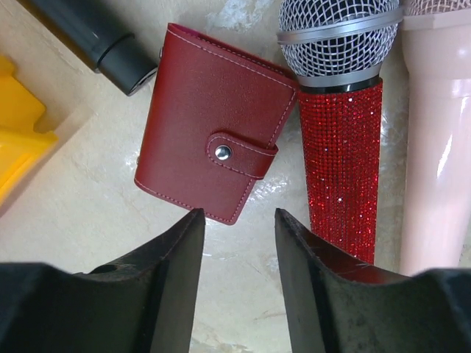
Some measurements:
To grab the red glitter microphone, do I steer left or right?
Going by the photo, right.

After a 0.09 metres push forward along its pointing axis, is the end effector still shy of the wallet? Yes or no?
No.

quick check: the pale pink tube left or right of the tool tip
Right, I think.

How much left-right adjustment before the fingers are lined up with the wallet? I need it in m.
Probably 0.009 metres to the left.

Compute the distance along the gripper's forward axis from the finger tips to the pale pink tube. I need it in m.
0.031 metres.

